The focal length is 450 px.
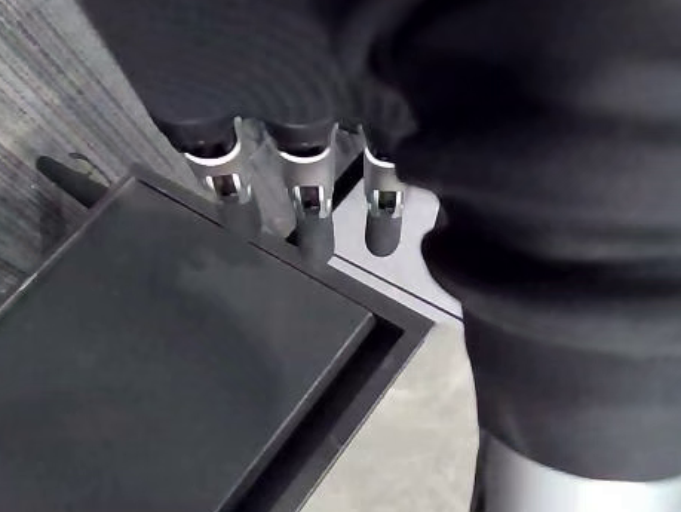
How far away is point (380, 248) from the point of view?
0.17 metres

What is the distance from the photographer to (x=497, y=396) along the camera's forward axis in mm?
67

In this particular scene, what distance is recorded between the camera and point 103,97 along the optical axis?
69.0cm

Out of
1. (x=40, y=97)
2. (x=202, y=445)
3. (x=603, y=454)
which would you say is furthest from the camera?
(x=40, y=97)

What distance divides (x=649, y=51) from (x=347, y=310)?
26.9cm

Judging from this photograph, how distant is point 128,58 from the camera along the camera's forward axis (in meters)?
0.08

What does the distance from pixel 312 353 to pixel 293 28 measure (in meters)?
0.25

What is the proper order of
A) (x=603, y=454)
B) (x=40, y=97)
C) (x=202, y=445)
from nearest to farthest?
(x=603, y=454)
(x=202, y=445)
(x=40, y=97)

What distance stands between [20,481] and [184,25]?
379 mm

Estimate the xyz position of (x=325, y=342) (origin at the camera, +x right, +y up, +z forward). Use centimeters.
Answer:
(-0.9, -5.8, 29.6)

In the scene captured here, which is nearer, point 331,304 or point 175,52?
point 175,52

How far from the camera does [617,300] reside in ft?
0.17

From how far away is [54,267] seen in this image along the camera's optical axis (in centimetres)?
45.2

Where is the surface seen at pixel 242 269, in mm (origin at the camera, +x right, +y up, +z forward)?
(-76, -12, 359)

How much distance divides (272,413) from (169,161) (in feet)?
2.02

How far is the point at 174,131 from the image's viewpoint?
0.334ft

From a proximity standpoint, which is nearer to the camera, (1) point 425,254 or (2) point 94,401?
(1) point 425,254

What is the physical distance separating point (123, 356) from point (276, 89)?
0.34 m

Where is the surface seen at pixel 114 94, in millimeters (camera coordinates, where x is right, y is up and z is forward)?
(-319, 226, 697)

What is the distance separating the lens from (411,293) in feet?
2.68

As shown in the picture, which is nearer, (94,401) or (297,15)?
(297,15)

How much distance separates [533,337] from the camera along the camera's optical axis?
0.188 feet
